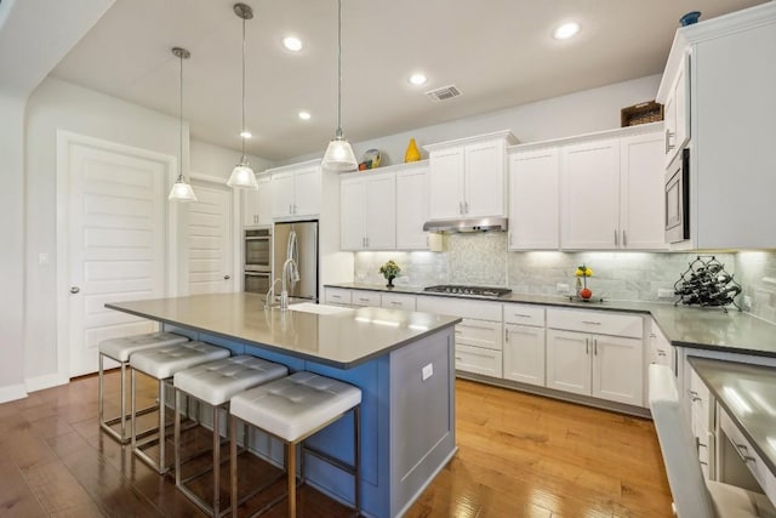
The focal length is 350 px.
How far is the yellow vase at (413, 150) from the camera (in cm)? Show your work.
Opposite edges: (412, 137), (412, 162)
Physical span ~ 30.8 cm
Span in pixels = 162 - 137 = 25 px
Depth = focal length * physical span / span in pixels = 350 * 30.8 / 25 = 431.2 cm
